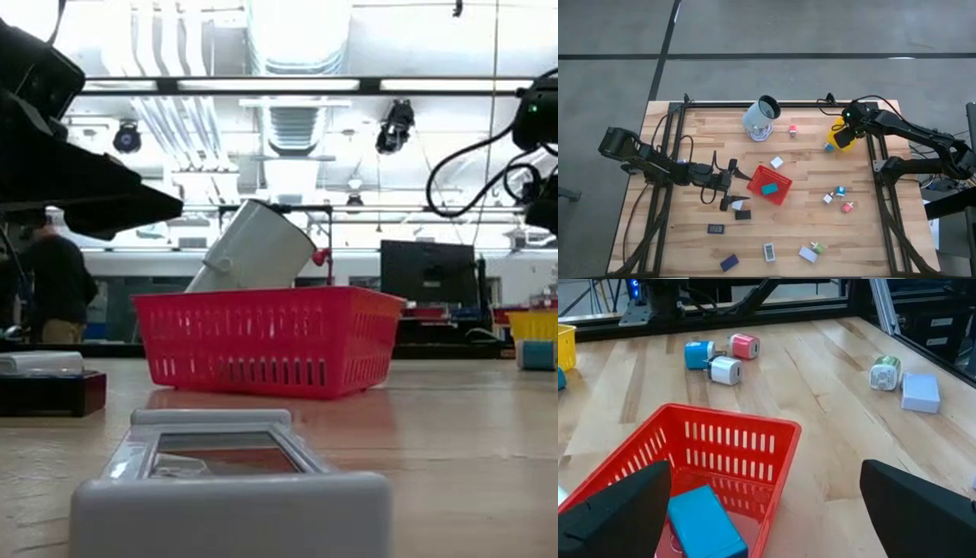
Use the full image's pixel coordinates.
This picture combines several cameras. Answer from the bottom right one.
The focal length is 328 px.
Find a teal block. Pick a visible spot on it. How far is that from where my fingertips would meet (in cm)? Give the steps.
Where the fingertips would meet: at (767, 471), depth ≈ 11.0 cm
Teal block: at (707, 532), depth ≈ 20.6 cm
Forward = object depth - fingertip depth = 20.6 - 11.0 = 9.6 cm
Right of the fingertips ≈ -2.9 cm
Down from the fingertips ≈ 5.5 cm
Total distance = √(forward² + right² + down²) = √(9.6² + (-2.9)² + 5.5²) = 11.4 cm
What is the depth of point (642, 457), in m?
0.239
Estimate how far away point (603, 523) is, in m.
0.064
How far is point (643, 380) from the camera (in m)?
0.431
